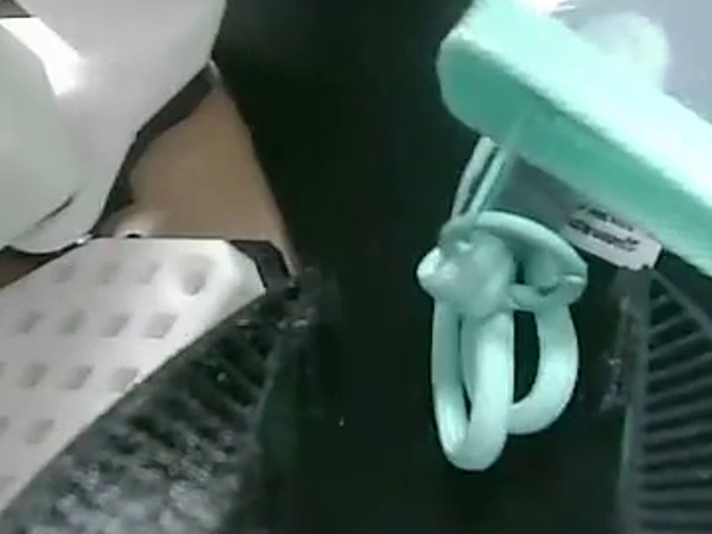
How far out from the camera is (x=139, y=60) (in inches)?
6.59

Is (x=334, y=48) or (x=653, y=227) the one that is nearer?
(x=653, y=227)

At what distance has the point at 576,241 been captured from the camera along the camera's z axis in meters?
0.156

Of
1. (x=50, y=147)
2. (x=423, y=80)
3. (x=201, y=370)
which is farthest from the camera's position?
(x=423, y=80)

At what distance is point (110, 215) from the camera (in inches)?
7.19

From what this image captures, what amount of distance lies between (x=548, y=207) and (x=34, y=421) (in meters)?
0.097

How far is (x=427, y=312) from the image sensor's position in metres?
0.163

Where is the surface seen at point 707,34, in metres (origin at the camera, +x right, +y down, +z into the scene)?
(0.065, -0.043, 0.161)

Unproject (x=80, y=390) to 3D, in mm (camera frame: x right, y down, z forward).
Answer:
(-48, 21, 163)

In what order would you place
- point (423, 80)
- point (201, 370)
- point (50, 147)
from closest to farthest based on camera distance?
point (201, 370) → point (50, 147) → point (423, 80)

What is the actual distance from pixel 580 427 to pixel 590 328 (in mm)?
17

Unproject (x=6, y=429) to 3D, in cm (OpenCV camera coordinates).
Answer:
(-6.1, 2.8, 16.5)

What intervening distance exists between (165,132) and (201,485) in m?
0.106

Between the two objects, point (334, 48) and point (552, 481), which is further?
point (334, 48)

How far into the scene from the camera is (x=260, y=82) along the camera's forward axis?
0.613 ft

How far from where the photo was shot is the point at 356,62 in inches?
7.13

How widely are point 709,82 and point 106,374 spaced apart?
0.119 metres

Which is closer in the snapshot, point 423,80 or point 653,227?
point 653,227

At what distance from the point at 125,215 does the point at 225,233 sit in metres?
0.022

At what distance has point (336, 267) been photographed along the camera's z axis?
0.562ft

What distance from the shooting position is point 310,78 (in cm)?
18.3

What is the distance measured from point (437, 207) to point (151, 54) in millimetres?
61

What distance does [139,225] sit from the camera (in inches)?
7.15
